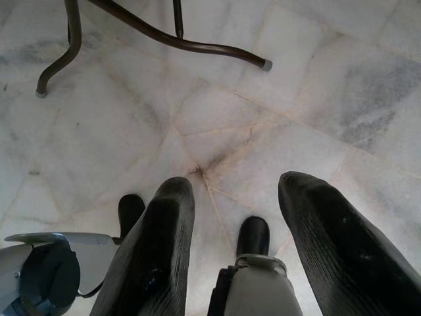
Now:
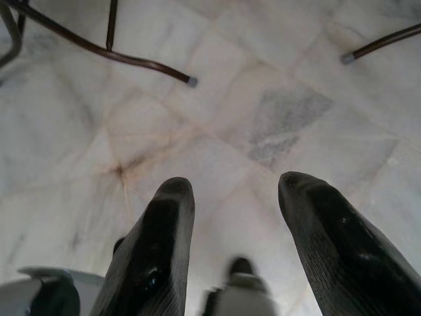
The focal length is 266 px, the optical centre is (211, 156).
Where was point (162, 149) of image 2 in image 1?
[244, 142]
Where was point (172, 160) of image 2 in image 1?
[257, 153]
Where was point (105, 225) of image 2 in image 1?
[195, 231]
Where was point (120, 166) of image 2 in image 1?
[199, 167]
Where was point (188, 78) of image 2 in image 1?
[263, 60]
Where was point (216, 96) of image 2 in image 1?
[295, 78]
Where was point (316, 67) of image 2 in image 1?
[403, 31]
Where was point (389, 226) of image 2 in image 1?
out of view
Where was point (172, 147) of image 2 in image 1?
[254, 140]
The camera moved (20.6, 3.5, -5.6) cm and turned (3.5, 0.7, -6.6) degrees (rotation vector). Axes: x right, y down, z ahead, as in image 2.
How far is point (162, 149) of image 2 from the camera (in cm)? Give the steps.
In image 1: (244, 142)
Lens distortion: small
Corrected for the turn = (244, 142) rotated by (-3.5, -0.7, 6.6) degrees = (241, 162)
Disparity in x = 241 - 162 = 79 px
Pixels from centre = 241 - 211 = 30 px
Depth = (focal length * move right - pixels from centre * move ahead) / disparity = (266 * 20.6 - 30 * (-5.6)) / 79 = (5479.6 - (-168)) / 79 = 5647.6 / 79 = 71.5 cm
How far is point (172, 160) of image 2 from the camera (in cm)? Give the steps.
In image 1: (257, 153)
Lens distortion: small
Corrected for the turn = (257, 153) rotated by (-3.5, -0.7, 6.6) degrees = (253, 174)
Disparity in x = 253 - 172 = 81 px
Pixels from centre = 253 - 211 = 42 px
Depth = (focal length * move right - pixels from centre * move ahead) / disparity = (266 * 20.6 - 42 * (-5.6)) / 81 = (5479.6 - (-235.2)) / 81 = 5714.8 / 81 = 70.6 cm
